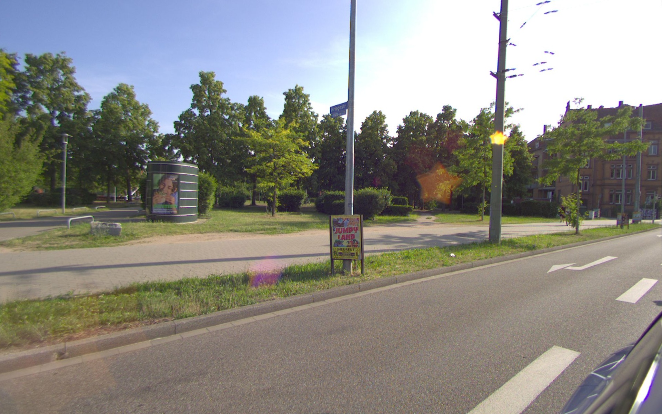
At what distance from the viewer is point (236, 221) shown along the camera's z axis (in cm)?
1655

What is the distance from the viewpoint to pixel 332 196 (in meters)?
29.1

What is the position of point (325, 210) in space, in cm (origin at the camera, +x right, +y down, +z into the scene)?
(-12, 65, 3138)

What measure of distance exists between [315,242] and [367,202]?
1278 centimetres

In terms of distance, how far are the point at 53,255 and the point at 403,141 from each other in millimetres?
37909

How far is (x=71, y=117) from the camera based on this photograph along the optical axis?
120ft

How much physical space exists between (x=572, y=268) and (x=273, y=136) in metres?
18.0

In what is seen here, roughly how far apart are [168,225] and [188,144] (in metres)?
21.5

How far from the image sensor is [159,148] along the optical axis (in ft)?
120

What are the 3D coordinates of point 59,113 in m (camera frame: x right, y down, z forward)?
(-27.54, -8.88, 35.26)

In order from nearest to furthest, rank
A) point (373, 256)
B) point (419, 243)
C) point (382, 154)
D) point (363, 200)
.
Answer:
point (373, 256), point (419, 243), point (363, 200), point (382, 154)

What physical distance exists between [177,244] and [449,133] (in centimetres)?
4362

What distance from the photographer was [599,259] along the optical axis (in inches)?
385

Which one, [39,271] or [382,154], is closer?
[39,271]

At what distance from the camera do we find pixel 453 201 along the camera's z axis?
58994 millimetres

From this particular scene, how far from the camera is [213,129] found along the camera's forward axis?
33.7 meters

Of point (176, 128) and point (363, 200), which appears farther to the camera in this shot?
point (176, 128)

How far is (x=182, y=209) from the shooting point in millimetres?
15693

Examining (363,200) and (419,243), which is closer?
(419,243)

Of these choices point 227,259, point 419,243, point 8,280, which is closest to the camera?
point 8,280

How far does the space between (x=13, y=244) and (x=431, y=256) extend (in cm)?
1038

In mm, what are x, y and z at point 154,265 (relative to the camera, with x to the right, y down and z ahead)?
(-3406, 1183, 6796)

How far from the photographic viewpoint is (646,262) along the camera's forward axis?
9499 millimetres
